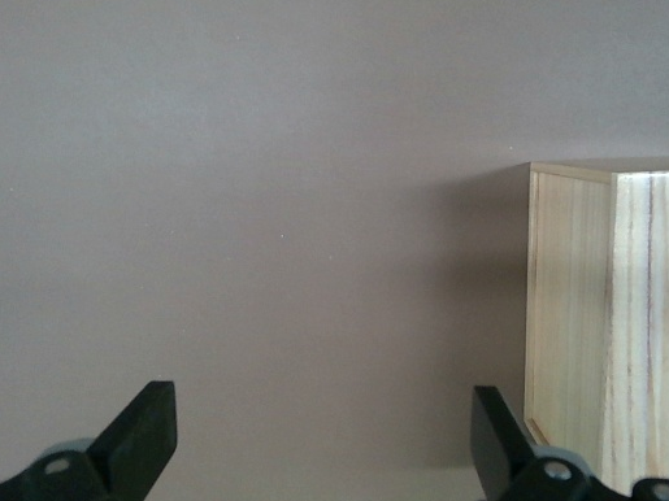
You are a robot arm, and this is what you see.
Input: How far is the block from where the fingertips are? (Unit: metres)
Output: 0.367 m
